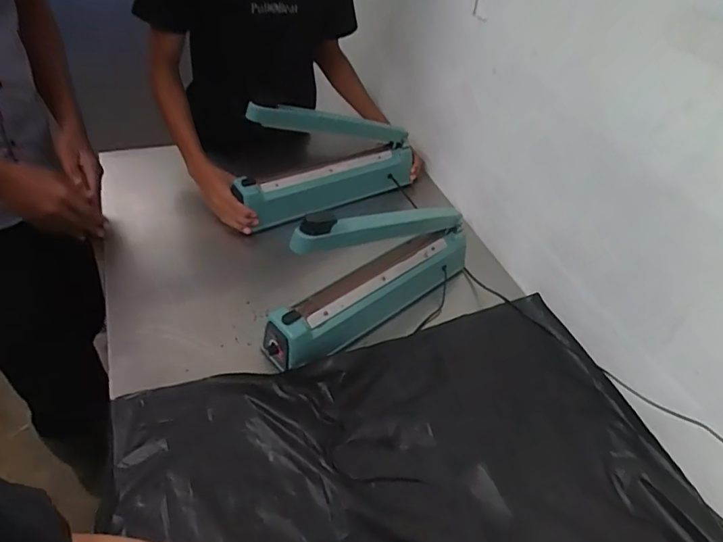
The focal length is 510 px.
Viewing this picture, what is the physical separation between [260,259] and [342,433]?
18.17 inches

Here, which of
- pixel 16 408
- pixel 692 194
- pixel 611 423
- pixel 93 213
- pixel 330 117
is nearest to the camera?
pixel 692 194

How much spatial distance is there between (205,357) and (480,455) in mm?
412

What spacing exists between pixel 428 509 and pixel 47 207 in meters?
0.69

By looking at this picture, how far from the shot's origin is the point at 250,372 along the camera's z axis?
728 millimetres

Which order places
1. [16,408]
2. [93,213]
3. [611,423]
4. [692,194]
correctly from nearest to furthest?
1. [692,194]
2. [611,423]
3. [93,213]
4. [16,408]

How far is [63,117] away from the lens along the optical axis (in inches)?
38.96

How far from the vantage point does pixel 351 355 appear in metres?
0.74

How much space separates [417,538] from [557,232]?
21.11 inches

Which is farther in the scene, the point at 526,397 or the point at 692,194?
the point at 526,397

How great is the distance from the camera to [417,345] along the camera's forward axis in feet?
2.69

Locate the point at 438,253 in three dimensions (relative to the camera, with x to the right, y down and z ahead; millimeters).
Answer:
(134, -31, 886)

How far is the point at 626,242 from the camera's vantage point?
751 mm

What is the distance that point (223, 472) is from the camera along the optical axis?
652mm

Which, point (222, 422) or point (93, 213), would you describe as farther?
point (93, 213)

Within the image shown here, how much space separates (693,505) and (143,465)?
27.68 inches

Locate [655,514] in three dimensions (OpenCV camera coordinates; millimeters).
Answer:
(372, 309, 648)

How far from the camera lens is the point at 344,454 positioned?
67.1 cm

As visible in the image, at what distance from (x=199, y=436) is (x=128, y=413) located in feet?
0.32

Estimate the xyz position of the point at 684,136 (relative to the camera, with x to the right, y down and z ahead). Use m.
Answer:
(0.412, -0.171, 0.653)

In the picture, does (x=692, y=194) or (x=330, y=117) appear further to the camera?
(x=330, y=117)

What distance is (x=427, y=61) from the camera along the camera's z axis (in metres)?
1.35

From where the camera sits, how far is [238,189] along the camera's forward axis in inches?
36.82
